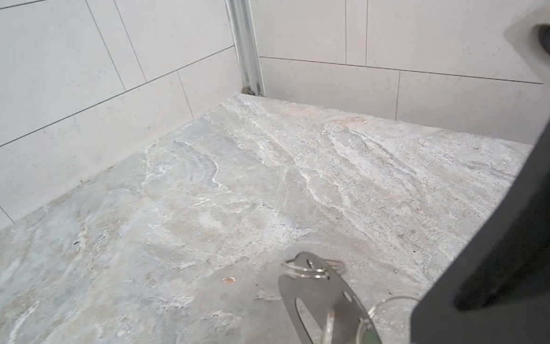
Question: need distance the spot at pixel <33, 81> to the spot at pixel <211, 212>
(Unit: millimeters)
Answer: 281 millimeters

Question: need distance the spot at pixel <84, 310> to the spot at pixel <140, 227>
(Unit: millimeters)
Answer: 101 millimeters

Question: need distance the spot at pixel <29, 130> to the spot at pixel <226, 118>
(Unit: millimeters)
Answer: 266 millimeters

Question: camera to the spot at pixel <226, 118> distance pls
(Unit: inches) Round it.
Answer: 23 inches

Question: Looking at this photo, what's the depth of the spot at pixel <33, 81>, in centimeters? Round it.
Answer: 44 centimeters

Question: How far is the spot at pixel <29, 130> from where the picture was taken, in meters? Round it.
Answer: 0.45 meters

